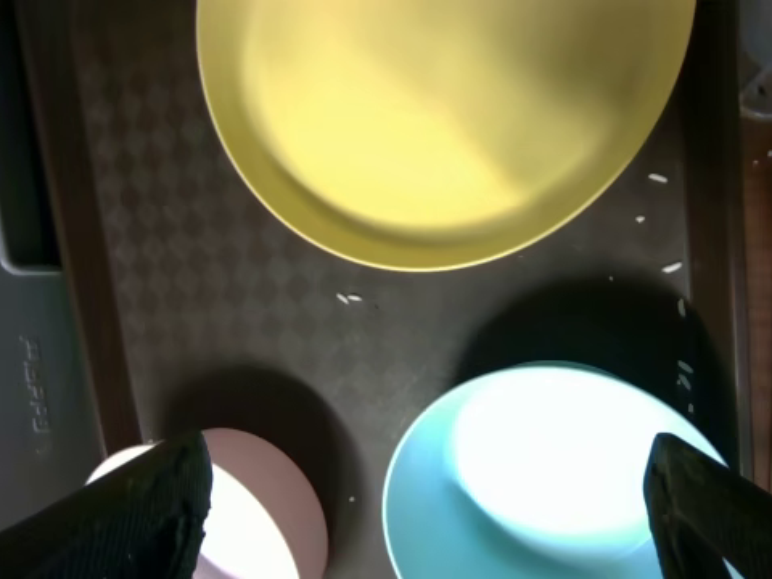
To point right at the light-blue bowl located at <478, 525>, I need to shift 2.4 centimeters right and 11.4 centimeters down.
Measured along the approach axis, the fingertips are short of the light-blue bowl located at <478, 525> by 8.9 centimeters.
